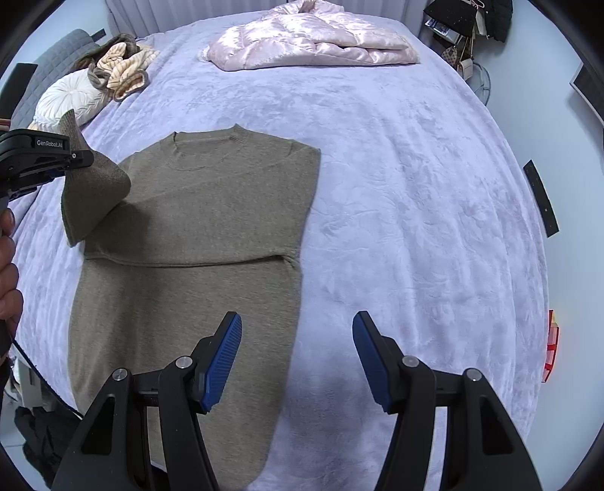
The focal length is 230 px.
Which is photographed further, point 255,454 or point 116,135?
point 116,135

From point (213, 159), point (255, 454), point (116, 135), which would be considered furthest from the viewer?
point (116, 135)

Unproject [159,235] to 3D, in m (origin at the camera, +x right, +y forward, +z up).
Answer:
(-0.208, 0.309, 0.034)

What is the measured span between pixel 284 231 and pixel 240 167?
0.437 feet

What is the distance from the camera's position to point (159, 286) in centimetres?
28.3

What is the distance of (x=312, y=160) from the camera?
1.081 feet

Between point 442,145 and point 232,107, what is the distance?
0.416 m

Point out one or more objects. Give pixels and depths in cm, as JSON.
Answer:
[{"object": "bedspread", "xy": [396, 189], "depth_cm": 31.9}]

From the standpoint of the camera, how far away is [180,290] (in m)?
0.281

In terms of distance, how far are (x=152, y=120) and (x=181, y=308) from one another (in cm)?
45.9

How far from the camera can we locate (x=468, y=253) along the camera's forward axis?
271mm

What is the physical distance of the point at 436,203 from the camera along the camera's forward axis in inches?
11.72

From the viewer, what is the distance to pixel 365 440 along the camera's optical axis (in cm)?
21.3

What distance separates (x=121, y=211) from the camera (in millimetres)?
325

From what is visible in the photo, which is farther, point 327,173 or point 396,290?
point 327,173

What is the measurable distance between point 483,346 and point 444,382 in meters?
0.277

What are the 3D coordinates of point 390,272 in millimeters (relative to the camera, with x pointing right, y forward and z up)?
(121, 281, -19)

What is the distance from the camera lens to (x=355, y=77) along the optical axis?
16.34 inches
